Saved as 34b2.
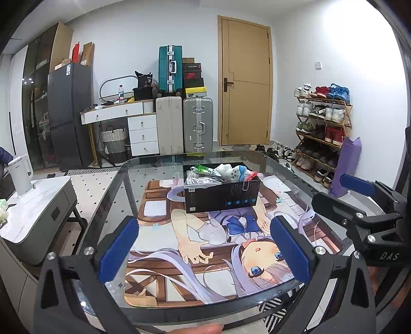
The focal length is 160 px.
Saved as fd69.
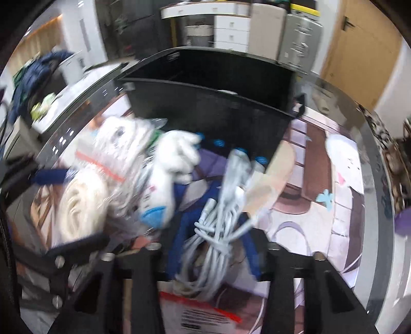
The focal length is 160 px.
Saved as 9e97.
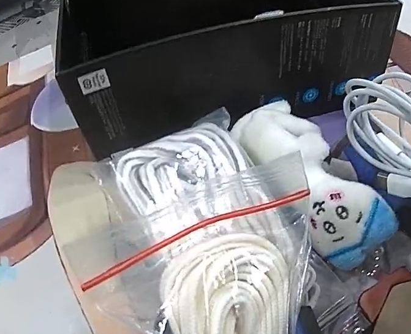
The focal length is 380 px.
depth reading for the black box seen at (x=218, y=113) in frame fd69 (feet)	0.4
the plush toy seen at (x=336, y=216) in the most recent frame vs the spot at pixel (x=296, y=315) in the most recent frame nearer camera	spot at pixel (x=296, y=315) in the most recent frame
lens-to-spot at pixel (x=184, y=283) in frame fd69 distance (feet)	0.3
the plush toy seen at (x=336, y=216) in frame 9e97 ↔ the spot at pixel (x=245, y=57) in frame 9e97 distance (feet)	0.3
